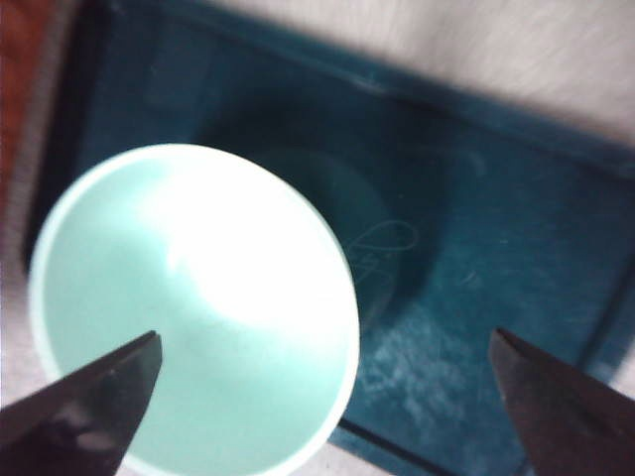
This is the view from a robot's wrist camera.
Query: Determine the lateral and vertical displacement of the end effector required to align it with the dark tray at (496, 258) in the gripper's own frame. Roughly is fine.
Result: 3in right; 0in up.
Query: i need the depth for the dark tray at (496, 258)
Roughly is fine.
Result: 7in.
